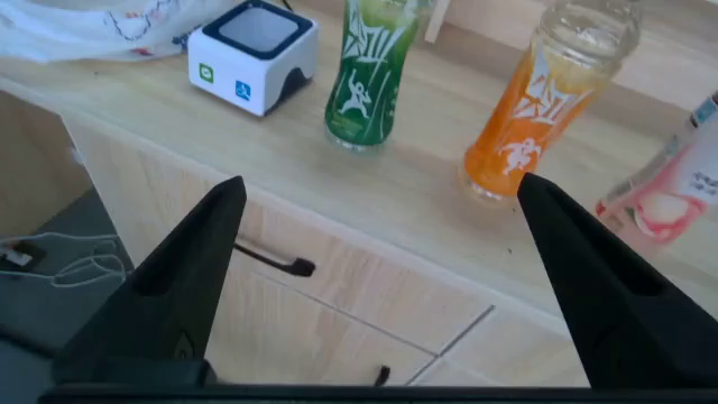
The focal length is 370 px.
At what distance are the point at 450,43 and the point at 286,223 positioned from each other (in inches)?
15.78

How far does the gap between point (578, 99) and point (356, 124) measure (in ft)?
0.58

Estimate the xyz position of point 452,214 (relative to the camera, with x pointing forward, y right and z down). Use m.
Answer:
(0.350, 0.092, 0.013)

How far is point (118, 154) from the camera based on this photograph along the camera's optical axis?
1.239ft

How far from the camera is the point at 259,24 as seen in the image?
0.38m

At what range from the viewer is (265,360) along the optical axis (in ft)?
2.31

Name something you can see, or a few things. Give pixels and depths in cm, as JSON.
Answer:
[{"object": "green bottle", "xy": [366, 77], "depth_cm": 30.2}]

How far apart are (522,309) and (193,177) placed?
1.051 feet

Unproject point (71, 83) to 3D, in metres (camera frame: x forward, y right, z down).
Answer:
(0.372, -0.295, -0.121)

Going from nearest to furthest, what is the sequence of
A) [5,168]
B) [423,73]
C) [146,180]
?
[146,180] < [423,73] < [5,168]

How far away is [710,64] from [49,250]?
175.5cm

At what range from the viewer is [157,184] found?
15.15 inches

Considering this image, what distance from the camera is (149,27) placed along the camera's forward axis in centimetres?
38.3

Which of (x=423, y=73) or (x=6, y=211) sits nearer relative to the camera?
(x=423, y=73)

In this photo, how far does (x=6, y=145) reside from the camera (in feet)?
3.39

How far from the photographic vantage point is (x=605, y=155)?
0.44m

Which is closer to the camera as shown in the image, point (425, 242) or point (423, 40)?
point (425, 242)

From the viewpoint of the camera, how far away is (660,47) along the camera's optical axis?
1.710 ft
